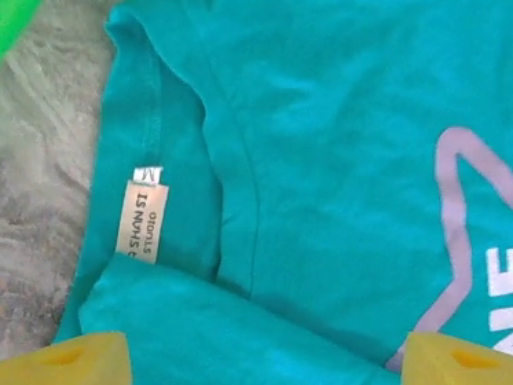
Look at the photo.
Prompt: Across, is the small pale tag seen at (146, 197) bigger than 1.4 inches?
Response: No.

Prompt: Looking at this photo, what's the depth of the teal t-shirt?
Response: 9.6 inches.

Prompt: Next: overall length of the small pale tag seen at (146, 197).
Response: 1.4 inches.

